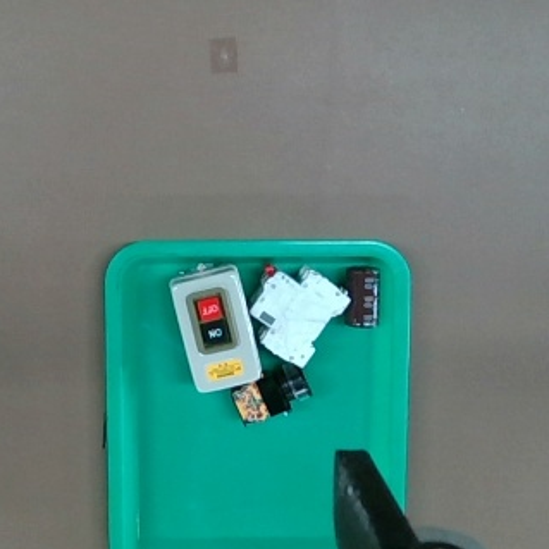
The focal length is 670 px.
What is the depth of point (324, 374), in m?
0.605
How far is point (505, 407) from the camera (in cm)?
61.1
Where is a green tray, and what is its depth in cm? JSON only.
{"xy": [221, 520], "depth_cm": 61.9}
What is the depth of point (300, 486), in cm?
61.5
